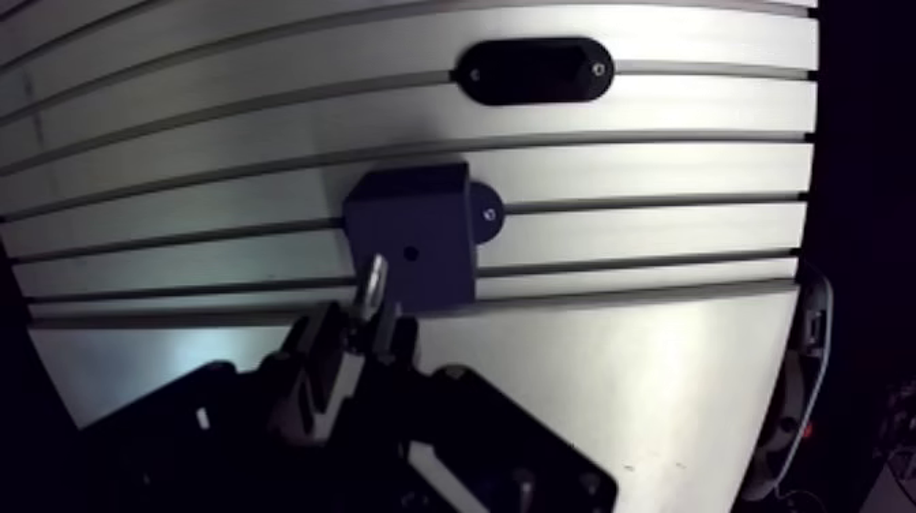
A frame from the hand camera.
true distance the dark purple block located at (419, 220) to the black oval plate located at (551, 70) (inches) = 5
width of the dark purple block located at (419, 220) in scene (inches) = 3
